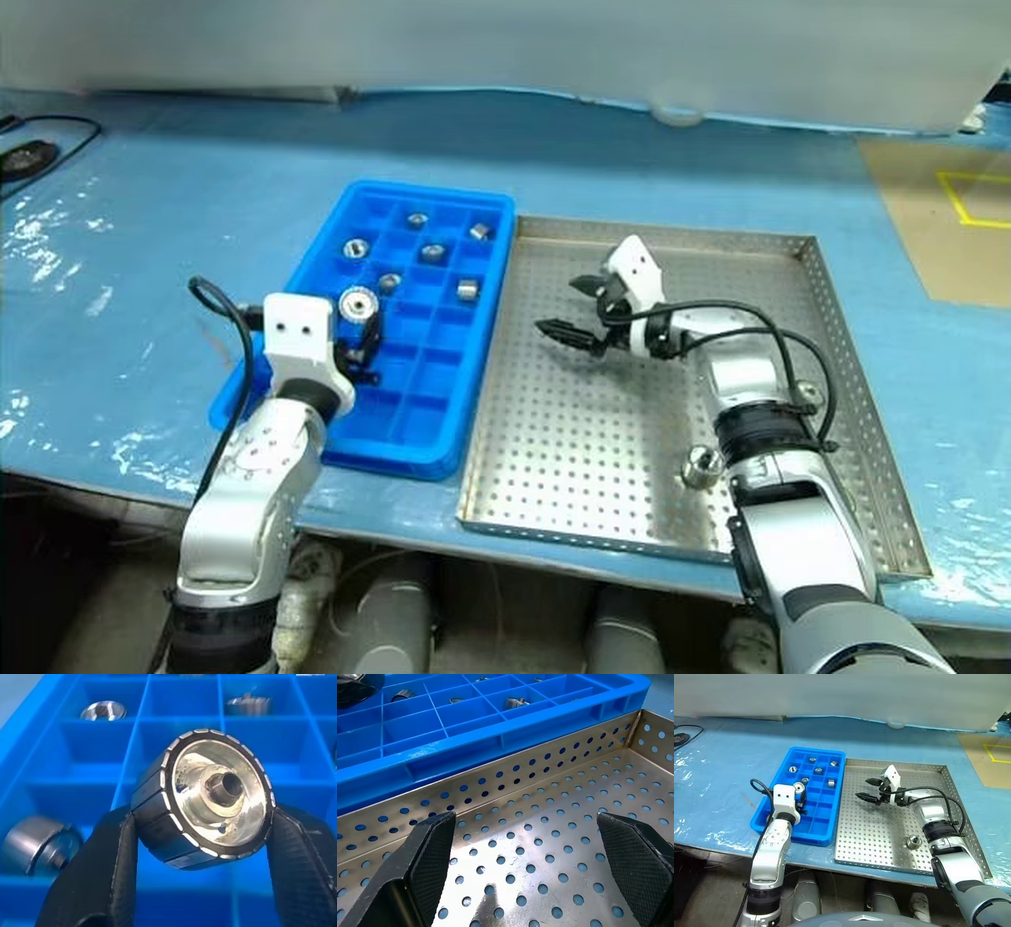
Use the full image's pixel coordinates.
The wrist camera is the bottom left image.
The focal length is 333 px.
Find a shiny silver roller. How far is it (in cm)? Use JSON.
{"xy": [202, 799], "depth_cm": 9.2}
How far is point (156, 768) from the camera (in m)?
0.10
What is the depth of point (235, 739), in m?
0.11
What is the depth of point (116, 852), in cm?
7.5
